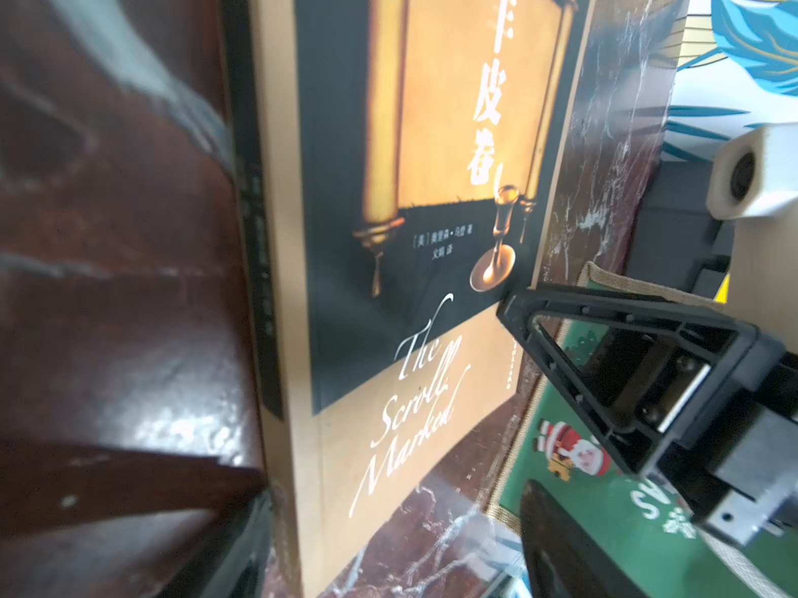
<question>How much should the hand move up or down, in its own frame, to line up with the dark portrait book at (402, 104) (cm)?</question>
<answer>Shift 9.1 cm up.</answer>
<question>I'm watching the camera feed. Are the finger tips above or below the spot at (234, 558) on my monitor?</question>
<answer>In the image, the finger tips are above the spot at (234, 558).</answer>
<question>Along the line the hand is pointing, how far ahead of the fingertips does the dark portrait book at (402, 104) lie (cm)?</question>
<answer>Looks like 2.4 cm.</answer>
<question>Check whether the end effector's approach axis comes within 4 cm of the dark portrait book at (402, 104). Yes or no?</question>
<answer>No.</answer>
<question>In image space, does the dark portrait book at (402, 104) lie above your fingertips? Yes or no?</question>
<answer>Yes.</answer>
